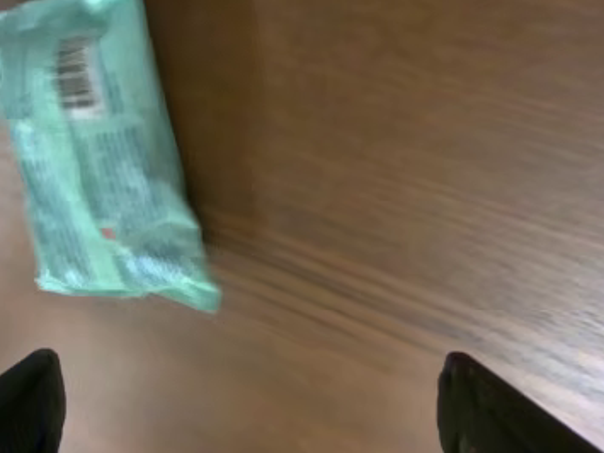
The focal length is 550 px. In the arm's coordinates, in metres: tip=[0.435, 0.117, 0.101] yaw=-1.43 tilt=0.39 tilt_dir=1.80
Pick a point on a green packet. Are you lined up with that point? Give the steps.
Green packet: pixel (60, 55)
Spot straight below the gripper: (370, 150)
Error right in the image ≈ -0.094 m
Error up in the image ≈ 0.031 m
Image right, in the arm's axes = (cos(yaw), sin(yaw)) = (cos(-1.43), sin(-1.43)) = (0.140, -0.990)
Image up, in the arm's axes = (-sin(yaw), cos(yaw)) = (0.990, 0.140)
Move = error right × image right + error up × image up = -0.094 × (0.140, -0.990) + 0.031 × (0.990, 0.140) = (0.018, 0.097) m
Goal = tip + move = (0.435, 0.117) + (0.018, 0.097) = (0.453, 0.214) m
Length of the move = √(0.018² + 0.097²) = 0.099 m
Lined up (within 0.02 m)? 0.099 ≥ 0.02, so no
